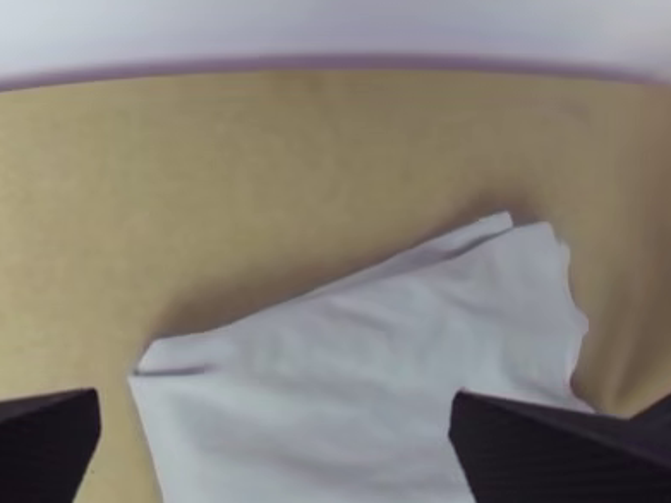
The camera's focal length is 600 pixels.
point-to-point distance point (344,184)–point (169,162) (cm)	12.5
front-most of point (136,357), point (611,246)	point (136,357)
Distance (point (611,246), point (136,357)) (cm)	43.1
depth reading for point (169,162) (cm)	37.9
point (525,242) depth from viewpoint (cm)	46.6
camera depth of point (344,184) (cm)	42.6
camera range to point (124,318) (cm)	33.4
